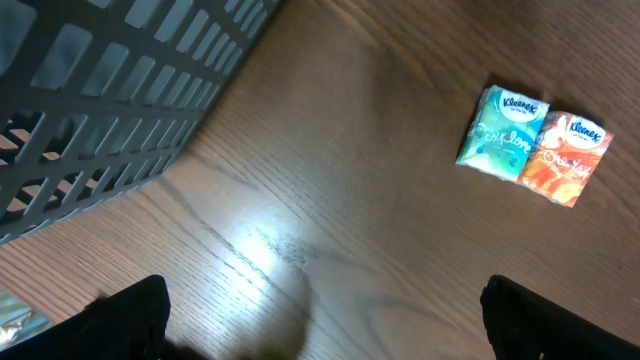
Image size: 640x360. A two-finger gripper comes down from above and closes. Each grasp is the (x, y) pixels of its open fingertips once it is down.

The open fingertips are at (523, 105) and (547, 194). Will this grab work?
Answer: No

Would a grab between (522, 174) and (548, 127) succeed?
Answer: No

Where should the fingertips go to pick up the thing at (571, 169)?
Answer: [[511, 192], [557, 107]]

